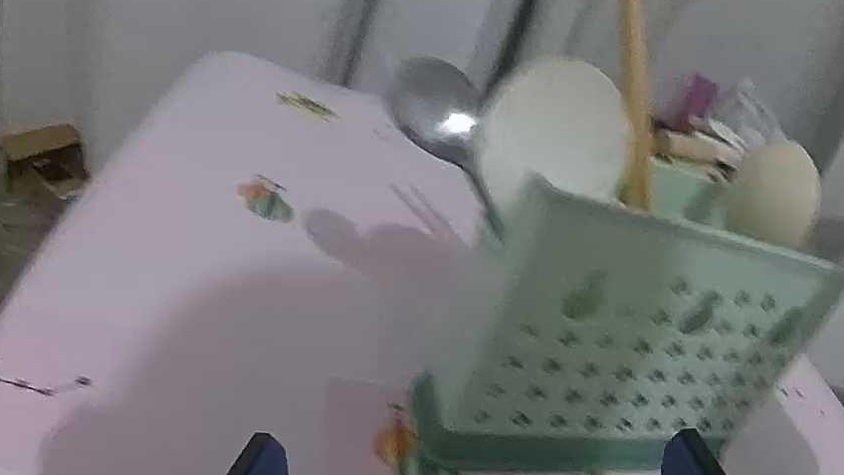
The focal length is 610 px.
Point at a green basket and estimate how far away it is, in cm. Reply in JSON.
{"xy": [608, 329], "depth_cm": 23.4}
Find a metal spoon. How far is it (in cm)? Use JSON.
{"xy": [436, 104], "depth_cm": 23.9}
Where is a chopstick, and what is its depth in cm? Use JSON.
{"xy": [635, 59], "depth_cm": 22.8}
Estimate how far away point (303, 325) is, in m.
0.305
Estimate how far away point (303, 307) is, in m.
0.316
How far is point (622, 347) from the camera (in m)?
0.243
